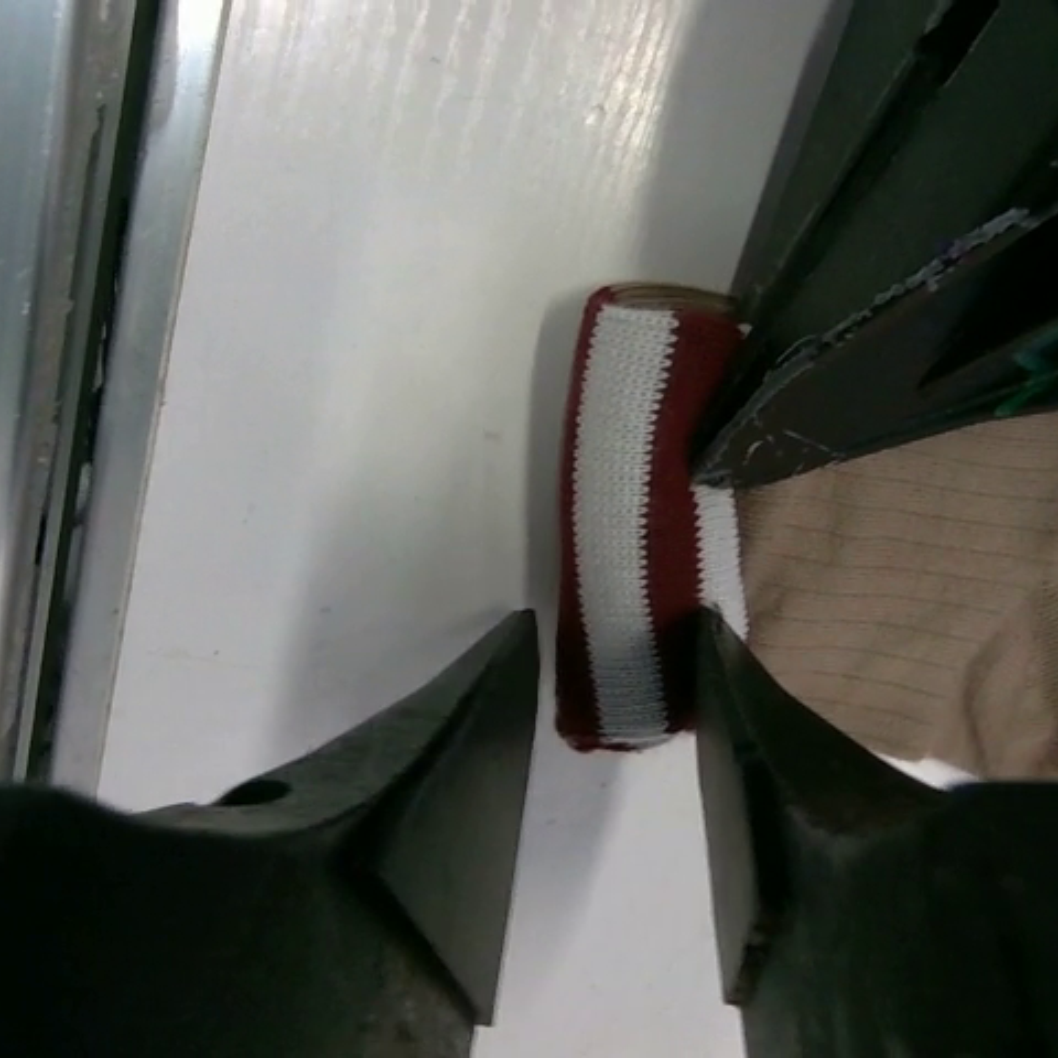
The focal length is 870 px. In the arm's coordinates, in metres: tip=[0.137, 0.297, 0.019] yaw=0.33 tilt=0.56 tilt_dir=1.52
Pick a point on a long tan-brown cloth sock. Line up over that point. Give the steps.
Long tan-brown cloth sock: pixel (995, 596)
Spot straight below the gripper: (613, 632)
Error right in the picture ≈ 0.083 m
Error up in the picture ≈ -0.007 m (measured parallel to the ground, though from here the point appears above the landing spot)
Picture right, in the arm's axes = (cos(yaw), sin(yaw)) = (cos(0.33), sin(0.33)) = (0.946, 0.324)
Picture up, in the arm's axes = (-sin(yaw), cos(yaw)) = (-0.324, 0.946)
Move = error right × picture right + error up × picture up = 0.083 × (0.946, 0.324) + (-0.007) × (-0.324, 0.946) = (0.081, 0.020) m
Target = tip + move = (0.137, 0.297) + (0.081, 0.020) = (0.218, 0.317) m
Length of the move = √(0.081² + 0.020²) = 0.083 m
Already lined up (within 0.02 m)? 0.083 ≥ 0.02, so no
